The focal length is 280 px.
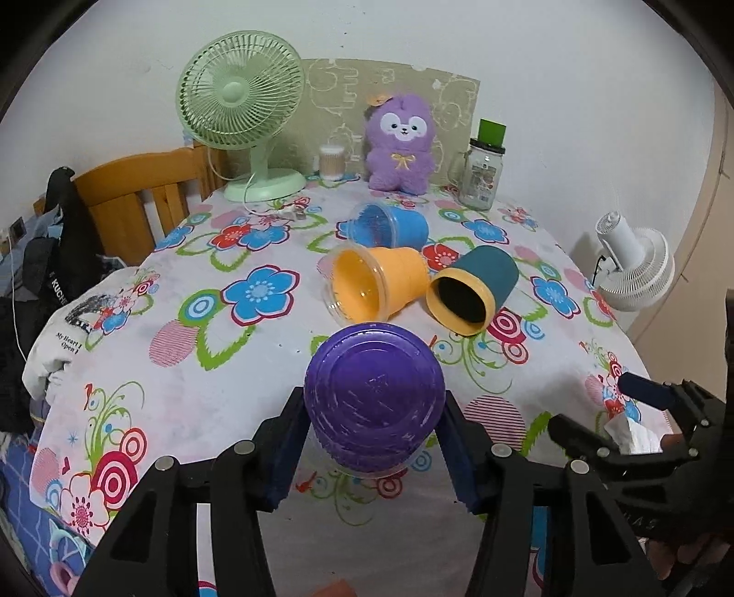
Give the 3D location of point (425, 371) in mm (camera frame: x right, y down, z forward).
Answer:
(21, 19, 102)

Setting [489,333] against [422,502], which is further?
[489,333]

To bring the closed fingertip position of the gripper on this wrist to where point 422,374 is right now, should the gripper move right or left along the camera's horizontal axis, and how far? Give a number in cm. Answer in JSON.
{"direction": "right", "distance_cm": 2.0}

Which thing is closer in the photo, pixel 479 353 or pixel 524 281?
pixel 479 353

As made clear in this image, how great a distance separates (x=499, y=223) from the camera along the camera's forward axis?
47.4 centimetres

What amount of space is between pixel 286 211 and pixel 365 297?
22.4 centimetres

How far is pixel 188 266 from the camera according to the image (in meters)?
0.31

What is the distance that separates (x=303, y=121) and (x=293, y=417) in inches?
24.75

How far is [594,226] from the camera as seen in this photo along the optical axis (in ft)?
2.12

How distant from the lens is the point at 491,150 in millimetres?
416

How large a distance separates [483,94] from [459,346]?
58.5 cm

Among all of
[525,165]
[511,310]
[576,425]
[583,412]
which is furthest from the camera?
[525,165]

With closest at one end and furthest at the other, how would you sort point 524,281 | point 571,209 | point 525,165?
point 524,281 < point 525,165 < point 571,209

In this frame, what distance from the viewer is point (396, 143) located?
1.502 ft

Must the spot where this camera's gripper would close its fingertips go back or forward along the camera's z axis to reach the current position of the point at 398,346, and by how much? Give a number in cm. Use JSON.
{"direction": "back", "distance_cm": 2.4}

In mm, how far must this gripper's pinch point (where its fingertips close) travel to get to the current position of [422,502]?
90

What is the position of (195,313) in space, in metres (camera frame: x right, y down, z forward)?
(-0.178, -0.007, 0.249)

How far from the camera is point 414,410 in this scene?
96 mm

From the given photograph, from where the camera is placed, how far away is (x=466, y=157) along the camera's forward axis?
17.96 inches

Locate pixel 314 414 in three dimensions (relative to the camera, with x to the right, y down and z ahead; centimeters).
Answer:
(-2.0, 3.4, 9.6)

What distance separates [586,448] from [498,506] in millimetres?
100

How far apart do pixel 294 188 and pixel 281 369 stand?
1.339ft

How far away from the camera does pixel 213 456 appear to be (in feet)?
0.52

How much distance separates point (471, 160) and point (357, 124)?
259 millimetres

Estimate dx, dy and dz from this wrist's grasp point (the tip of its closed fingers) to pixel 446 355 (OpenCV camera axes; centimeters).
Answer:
(6.7, -0.4, 10.8)

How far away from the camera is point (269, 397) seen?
196 millimetres

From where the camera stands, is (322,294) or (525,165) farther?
(525,165)
